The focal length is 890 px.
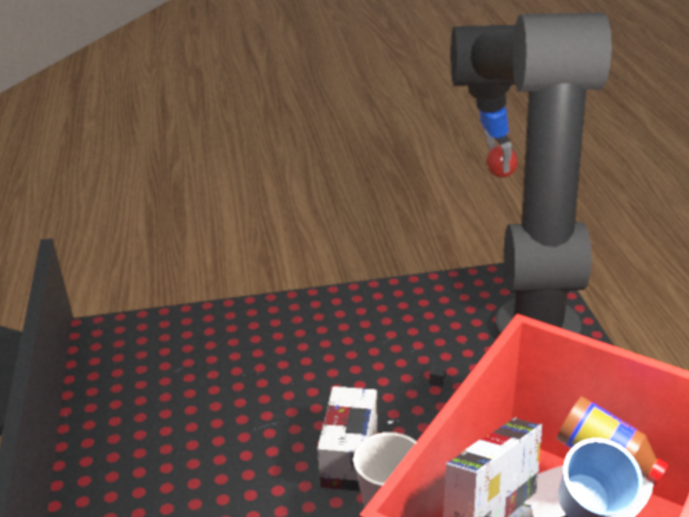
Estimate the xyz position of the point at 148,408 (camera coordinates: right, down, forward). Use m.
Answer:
(-0.305, 0.233, 1.390)

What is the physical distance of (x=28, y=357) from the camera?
49.35 inches

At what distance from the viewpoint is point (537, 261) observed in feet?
4.46

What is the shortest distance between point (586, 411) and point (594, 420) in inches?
0.61

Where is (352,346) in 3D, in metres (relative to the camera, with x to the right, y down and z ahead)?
(0.014, 0.148, 1.498)

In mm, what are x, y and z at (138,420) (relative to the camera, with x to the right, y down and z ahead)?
(-315, 249, 1368)

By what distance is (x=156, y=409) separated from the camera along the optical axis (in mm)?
1387

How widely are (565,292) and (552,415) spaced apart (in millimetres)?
256

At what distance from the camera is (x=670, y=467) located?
1162mm

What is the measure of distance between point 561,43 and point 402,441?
58.8cm

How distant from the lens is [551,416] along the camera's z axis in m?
1.24

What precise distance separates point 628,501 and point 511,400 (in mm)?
309

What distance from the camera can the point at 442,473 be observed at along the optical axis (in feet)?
3.54

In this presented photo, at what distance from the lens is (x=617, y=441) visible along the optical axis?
1.06 m

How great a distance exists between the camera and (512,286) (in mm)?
1387

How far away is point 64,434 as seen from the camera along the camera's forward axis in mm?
1350
